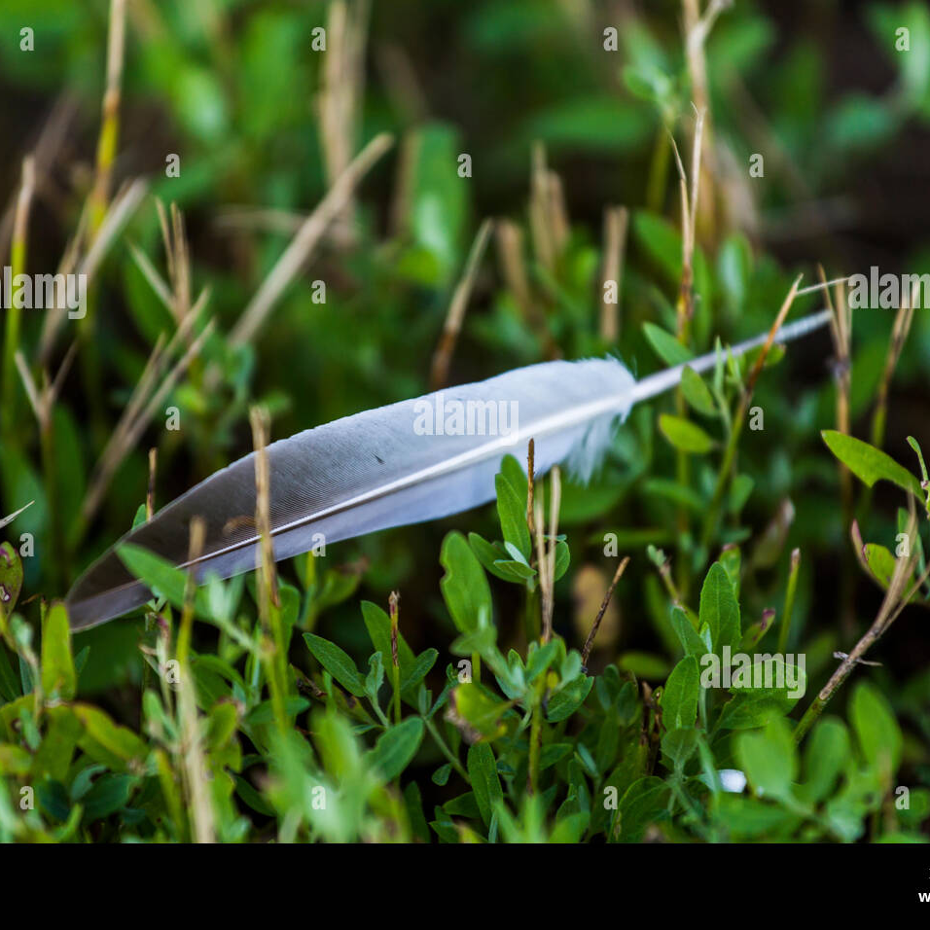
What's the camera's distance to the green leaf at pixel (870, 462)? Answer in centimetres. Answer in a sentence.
The camera sees the green leaf at pixel (870, 462) at a depth of 26.6 centimetres.
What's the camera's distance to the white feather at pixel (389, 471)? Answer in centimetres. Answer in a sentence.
The camera sees the white feather at pixel (389, 471) at a depth of 27.9 centimetres.
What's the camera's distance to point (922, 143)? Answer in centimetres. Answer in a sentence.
The camera sees point (922, 143) at a depth of 44.8 centimetres.
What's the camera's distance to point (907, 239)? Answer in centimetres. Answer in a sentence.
The camera sees point (907, 239) at a depth of 42.8 centimetres.
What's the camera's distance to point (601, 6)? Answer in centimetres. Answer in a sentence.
The camera sees point (601, 6) at a depth of 43.4 centimetres.
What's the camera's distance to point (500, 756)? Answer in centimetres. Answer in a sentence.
The camera sees point (500, 756) at a depth of 26.0 centimetres.
